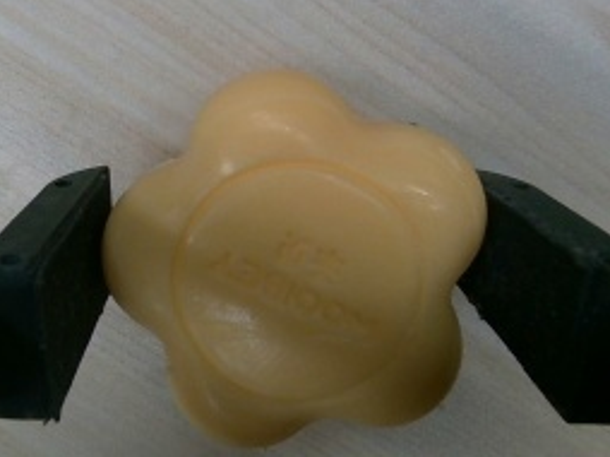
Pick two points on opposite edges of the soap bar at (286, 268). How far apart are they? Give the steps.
Real span ≈ 5.3 cm
Endpoints: (123, 197), (460, 344)
Span in the image = sqrt((460 - 123)^2 + (344 - 197)^2) = 368 px
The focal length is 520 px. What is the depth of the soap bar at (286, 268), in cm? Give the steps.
Distance = focal length * real span / span in the image = 520 * 5.3 / 368 = 7.5 cm
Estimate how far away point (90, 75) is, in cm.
11.6
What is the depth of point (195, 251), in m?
0.07
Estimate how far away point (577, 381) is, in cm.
6.8
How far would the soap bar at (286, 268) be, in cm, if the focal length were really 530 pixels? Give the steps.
Distance = focal length * real span / span in the image = 530 * 5.3 / 368 = 7.6 cm
